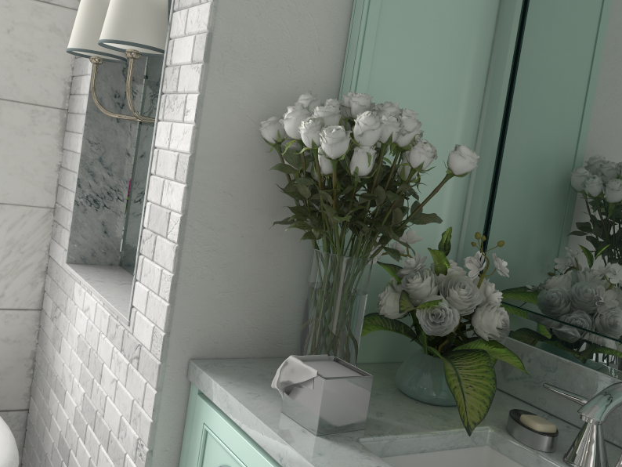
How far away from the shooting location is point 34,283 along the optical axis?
2546 millimetres

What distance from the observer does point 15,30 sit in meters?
2.36

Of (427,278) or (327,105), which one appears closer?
(327,105)

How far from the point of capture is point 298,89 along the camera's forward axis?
5.31ft

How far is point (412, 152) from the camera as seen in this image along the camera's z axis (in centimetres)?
135

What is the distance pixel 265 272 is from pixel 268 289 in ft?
0.15

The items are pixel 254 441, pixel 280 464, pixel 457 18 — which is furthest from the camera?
pixel 457 18

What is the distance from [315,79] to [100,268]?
3.63 ft

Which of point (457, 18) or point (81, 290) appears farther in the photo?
point (81, 290)

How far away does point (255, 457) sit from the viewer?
131cm

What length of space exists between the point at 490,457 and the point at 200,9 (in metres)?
1.14

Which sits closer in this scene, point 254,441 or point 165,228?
point 254,441

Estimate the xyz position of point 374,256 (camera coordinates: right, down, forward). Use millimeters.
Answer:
(133, 48, 1476)

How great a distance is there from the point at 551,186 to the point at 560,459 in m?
0.63

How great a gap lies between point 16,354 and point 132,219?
2.38ft

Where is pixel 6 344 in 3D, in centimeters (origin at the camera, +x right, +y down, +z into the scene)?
(-112, 41, 253)

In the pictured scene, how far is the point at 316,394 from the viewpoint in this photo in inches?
50.2

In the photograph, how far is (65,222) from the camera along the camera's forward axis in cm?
239

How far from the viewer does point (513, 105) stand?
5.85 feet

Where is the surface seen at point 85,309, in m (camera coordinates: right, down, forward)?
(-0.68, 0.23, 2.08)

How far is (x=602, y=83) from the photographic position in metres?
1.58

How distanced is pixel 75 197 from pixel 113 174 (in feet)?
0.49

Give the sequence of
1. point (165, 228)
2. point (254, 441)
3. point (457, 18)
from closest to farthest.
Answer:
1. point (254, 441)
2. point (165, 228)
3. point (457, 18)
